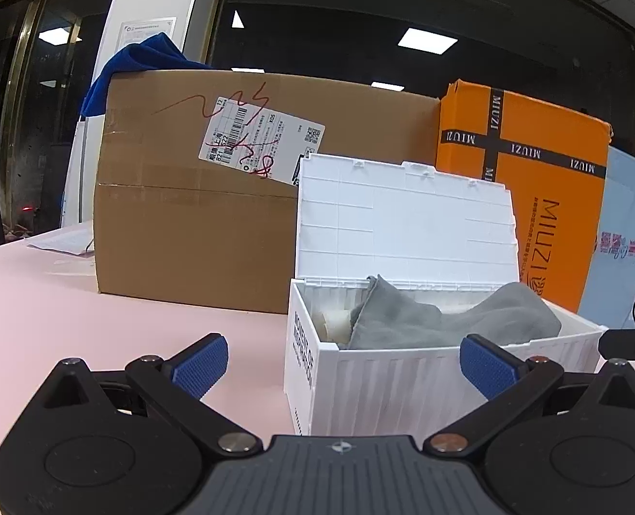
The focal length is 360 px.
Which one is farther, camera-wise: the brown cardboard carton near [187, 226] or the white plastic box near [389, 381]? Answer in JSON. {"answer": "brown cardboard carton"}
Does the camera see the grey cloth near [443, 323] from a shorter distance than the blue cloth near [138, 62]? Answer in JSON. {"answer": true}
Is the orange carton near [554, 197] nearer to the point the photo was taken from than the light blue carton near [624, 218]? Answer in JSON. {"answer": true}
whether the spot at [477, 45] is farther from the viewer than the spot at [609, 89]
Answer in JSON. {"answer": true}
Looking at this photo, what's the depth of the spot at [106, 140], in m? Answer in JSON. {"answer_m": 0.370}
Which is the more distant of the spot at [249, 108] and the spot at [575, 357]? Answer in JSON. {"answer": "spot at [249, 108]"}
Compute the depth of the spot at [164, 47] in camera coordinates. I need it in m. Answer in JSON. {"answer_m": 0.370}
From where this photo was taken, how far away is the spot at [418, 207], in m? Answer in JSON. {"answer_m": 0.292}
